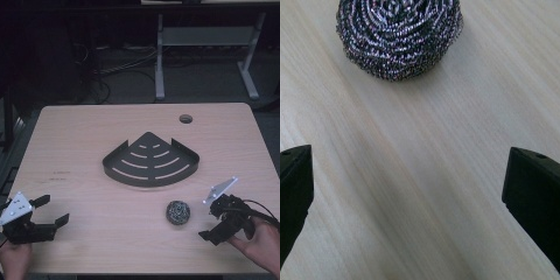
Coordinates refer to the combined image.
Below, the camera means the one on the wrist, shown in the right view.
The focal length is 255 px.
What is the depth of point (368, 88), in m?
0.148
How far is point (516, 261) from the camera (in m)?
0.131
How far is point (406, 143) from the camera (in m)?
0.142
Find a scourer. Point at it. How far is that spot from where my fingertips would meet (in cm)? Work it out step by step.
Where the fingertips would meet: at (403, 154), depth ≈ 11.2 cm
Scourer: at (399, 35), depth ≈ 11.3 cm
Ahead = object depth - fingertip depth = 11.3 - 11.2 = 0.1 cm
Right of the fingertips ≈ -0.2 cm
Down from the fingertips ≈ -5.3 cm
Total distance = √(ahead² + right² + down²) = √(0.1² + (-0.2)² + (-5.3)²) = 5.3 cm
